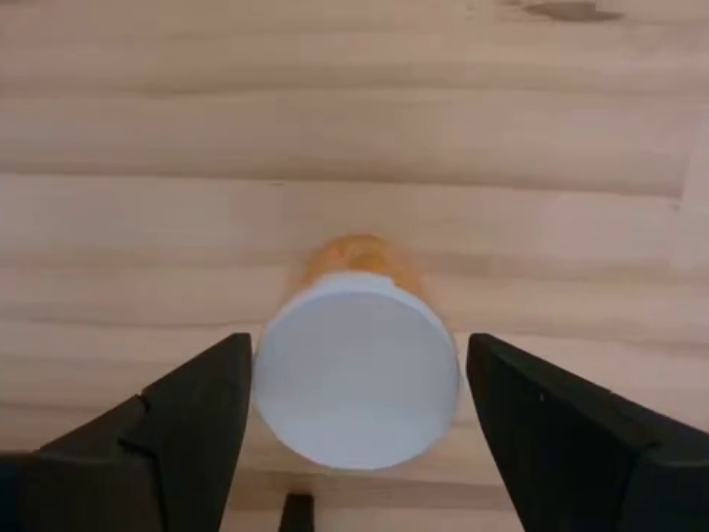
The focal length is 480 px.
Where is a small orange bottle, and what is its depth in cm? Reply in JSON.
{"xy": [356, 367], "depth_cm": 10.7}
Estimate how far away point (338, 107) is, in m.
0.155
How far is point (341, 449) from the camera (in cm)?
11.0
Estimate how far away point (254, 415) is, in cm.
19.0
